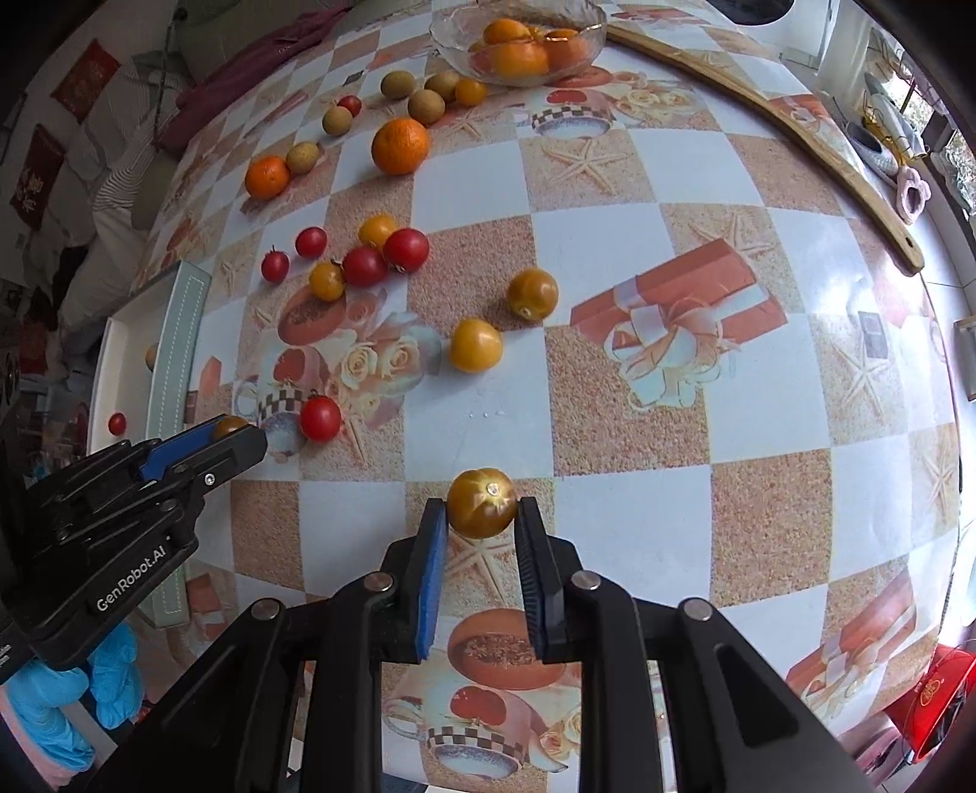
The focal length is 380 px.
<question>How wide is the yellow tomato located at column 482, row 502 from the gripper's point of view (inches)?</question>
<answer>roughly 0.9 inches</answer>
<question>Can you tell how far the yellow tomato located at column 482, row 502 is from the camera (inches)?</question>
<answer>roughly 4.3 inches</answer>
